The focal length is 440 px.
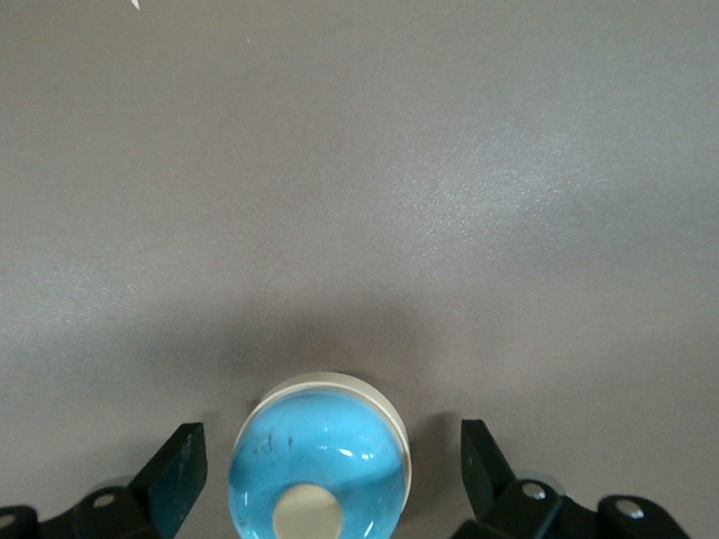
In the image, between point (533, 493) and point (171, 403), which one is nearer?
point (533, 493)

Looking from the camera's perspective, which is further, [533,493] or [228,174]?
[228,174]

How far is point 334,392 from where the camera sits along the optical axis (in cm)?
14.8

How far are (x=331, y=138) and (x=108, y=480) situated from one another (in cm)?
15.6

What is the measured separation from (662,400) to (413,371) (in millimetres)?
92

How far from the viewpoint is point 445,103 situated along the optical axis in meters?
0.161

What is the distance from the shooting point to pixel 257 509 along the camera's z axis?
0.129m

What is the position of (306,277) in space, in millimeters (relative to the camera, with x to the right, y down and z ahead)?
(-21, 2, 163)

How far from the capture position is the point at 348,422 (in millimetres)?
136

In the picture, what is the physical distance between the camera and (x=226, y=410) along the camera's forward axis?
0.540 ft

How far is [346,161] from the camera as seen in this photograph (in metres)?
0.163

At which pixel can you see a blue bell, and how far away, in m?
(320, 472), 0.128 m

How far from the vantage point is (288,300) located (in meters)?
0.164

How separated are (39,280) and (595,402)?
8.50 inches

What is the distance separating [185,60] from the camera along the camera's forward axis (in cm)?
16.4

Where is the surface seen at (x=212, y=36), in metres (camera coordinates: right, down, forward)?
(-0.057, -0.089, 0.164)

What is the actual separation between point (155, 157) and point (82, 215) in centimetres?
3.6
